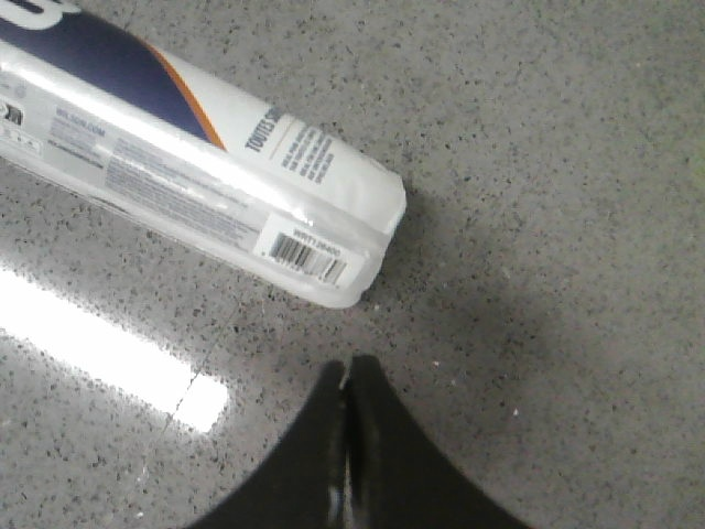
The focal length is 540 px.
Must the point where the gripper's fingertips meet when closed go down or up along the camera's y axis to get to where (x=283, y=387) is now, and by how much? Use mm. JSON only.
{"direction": "down", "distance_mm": 39}

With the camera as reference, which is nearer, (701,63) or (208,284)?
(208,284)

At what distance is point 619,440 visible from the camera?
0.31m

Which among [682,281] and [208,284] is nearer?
[208,284]

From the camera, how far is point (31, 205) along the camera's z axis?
0.27 m

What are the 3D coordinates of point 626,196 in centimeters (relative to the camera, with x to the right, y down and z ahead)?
(16.5, -3.3, 32.4)

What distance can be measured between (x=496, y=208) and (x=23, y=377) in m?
0.26

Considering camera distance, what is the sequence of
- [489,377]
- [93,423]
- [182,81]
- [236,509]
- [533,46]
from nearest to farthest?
[236,509], [182,81], [93,423], [489,377], [533,46]

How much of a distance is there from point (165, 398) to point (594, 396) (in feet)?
0.77

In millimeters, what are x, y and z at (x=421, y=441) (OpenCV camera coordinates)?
(11, 29, 82)

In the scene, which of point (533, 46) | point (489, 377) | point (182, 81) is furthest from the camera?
point (533, 46)

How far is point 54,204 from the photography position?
274 mm

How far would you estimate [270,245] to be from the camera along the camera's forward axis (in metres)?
0.23

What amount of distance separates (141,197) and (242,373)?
107mm

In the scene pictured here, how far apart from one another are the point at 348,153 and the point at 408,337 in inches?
4.47

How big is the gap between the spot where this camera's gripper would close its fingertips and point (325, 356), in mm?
174

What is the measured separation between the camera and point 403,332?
0.30 meters

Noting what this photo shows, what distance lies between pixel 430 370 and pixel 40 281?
0.671 feet

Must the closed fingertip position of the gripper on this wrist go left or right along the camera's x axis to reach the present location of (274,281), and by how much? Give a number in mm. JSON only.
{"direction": "left", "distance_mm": 36}

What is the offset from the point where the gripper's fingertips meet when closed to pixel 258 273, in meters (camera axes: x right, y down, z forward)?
(-0.044, -0.022, 0.127)

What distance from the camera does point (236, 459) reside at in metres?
0.28

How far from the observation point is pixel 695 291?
32.7 centimetres

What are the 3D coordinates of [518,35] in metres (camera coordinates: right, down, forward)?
(0.100, -0.127, 0.322)

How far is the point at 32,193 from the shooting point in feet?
0.90

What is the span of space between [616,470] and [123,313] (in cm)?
28.2

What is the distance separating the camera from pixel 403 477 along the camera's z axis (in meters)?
0.07

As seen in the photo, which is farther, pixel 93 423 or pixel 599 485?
pixel 599 485
